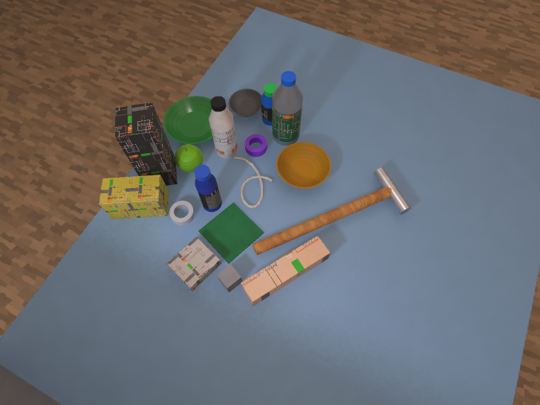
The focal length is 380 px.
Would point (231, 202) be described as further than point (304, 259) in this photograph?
Yes

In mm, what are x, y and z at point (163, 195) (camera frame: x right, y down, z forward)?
(-226, -16, 818)

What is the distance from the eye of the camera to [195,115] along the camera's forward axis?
959 mm

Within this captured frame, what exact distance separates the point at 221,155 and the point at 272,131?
134mm

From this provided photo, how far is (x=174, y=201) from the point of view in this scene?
0.85m

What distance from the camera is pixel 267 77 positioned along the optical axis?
1019mm

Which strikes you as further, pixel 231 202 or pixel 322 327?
pixel 231 202

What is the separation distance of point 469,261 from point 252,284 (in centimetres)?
44.7

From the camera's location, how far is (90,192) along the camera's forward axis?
191.0 cm

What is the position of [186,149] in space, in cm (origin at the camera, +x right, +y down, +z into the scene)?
(-18.4, -11.6, 84.0)

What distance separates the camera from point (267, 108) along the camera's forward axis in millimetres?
892

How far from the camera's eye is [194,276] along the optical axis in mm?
750

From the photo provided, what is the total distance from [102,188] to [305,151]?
17.72 inches

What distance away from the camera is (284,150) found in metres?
0.88

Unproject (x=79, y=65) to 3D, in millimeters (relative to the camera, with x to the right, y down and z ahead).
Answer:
(-1142, -826, 2302)

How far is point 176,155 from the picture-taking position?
0.85 meters

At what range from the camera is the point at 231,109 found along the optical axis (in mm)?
944

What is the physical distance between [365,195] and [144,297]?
0.52 meters

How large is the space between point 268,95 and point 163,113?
1421mm

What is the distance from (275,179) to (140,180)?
0.964ft
